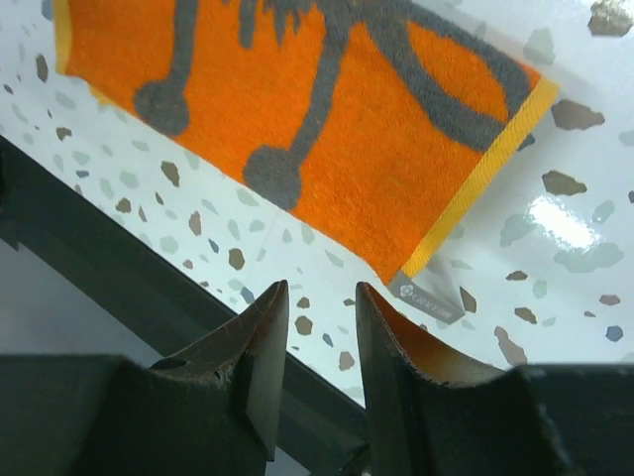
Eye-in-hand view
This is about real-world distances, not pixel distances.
**Question:** Measure the straight-line distance from point (272, 404) to point (506, 192).
**Answer:** Straight line: 15.2 centimetres.

**Question:** Measure the straight-line distance from the orange towel at (327, 109) to point (614, 198).
**Answer:** Straight line: 13.9 centimetres.

**Question:** Measure the straight-line distance from point (194, 44) to point (226, 236).
**Answer:** Straight line: 12.7 centimetres.

**Question:** Measure the straight-line distance from point (65, 305) to point (340, 146).
**Answer:** Straight line: 39.1 centimetres.

**Question:** Depth estimate for the orange towel at (327, 109), please.
**Answer:** Around 19.3 centimetres.

